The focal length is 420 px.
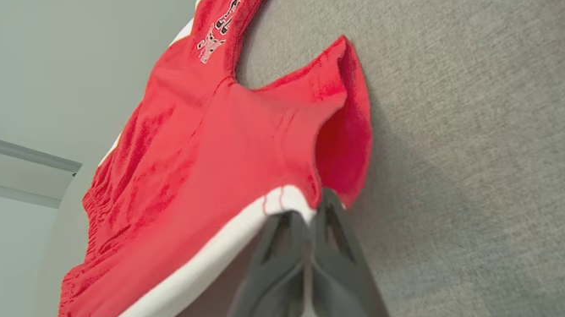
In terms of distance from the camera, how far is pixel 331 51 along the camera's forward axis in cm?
19.3

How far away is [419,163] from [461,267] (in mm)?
39

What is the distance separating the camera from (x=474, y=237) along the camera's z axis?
0.130 metres

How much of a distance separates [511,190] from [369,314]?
0.272ft

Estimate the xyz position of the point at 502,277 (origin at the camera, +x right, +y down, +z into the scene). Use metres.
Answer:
(0.066, 0.036, 0.122)

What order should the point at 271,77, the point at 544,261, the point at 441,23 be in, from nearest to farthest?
the point at 544,261, the point at 441,23, the point at 271,77

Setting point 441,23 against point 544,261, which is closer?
point 544,261

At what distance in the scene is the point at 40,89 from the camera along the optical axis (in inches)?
35.76

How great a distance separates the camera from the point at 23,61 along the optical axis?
2.753ft

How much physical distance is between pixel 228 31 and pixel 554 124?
8.16 inches

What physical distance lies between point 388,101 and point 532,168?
0.061 m

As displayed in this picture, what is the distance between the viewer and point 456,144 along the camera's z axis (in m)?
0.141

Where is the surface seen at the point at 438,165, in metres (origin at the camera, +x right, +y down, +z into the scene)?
(0.055, 0.002, 0.144)

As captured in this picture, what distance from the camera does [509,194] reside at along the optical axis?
0.410ft

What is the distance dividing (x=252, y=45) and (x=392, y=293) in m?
0.177

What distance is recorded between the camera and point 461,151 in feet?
0.457

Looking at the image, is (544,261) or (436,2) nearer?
(544,261)

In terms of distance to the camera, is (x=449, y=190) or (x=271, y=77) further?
(x=271, y=77)

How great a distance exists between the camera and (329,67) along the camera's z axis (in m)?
0.186

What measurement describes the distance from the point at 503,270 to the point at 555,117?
0.048m

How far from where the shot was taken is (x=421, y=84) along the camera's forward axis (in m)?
0.157

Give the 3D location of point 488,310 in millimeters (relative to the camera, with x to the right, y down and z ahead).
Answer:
(63, 46, 123)

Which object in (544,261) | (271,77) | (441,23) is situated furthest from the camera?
(271,77)
